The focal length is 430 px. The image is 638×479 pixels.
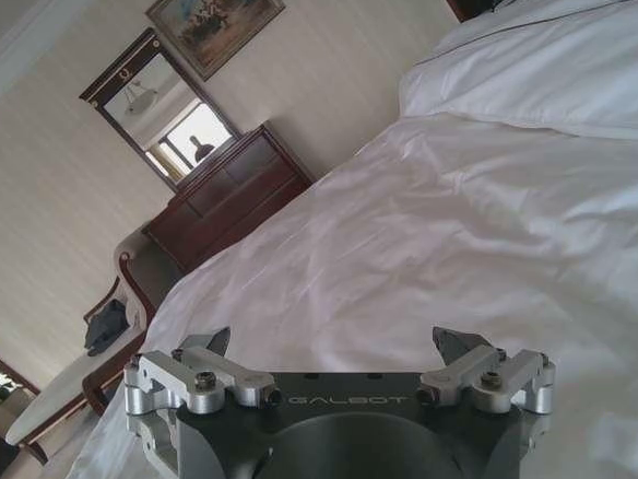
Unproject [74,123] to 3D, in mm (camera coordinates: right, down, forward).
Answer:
(-1847, -881, 3175)

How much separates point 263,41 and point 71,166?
1.77 m

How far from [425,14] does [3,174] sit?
3416 millimetres

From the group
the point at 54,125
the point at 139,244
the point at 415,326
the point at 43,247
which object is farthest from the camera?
the point at 43,247

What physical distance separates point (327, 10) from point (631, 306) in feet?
10.46

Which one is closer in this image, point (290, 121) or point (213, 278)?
point (213, 278)

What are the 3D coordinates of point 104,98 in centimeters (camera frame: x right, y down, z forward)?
(-157.1, -102.8, 307.7)

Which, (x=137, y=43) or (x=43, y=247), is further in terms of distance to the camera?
(x=43, y=247)

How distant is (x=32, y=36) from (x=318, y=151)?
7.165 feet

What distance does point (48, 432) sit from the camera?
11.160ft

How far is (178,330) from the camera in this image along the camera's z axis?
1070 mm

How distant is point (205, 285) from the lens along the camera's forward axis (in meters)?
1.29

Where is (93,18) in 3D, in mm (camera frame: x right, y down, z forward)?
(-1594, -1565, 2960)

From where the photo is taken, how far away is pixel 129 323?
3.14 metres

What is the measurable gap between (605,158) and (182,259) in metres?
2.91

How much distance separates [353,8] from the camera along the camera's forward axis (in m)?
3.03

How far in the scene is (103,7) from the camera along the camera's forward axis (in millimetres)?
2943

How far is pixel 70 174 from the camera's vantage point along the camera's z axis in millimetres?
3294

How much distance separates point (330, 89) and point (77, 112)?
1.91 m

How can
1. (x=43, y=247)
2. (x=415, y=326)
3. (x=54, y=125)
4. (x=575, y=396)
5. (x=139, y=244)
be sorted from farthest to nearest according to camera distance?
(x=43, y=247) → (x=54, y=125) → (x=139, y=244) → (x=415, y=326) → (x=575, y=396)

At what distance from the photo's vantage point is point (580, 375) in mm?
309

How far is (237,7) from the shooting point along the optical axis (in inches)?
117.38

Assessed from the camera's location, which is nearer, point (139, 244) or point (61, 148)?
point (139, 244)
